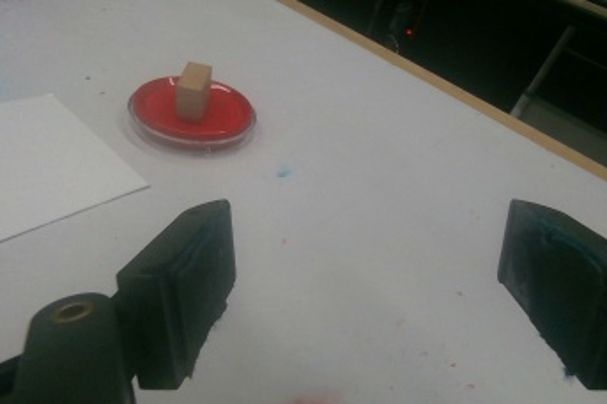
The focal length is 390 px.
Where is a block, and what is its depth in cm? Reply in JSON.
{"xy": [193, 91], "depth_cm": 22.6}
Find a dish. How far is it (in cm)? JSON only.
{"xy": [230, 119], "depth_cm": 25.4}
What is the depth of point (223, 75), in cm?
32.7
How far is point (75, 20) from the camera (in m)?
0.33
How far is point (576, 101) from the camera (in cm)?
140.9
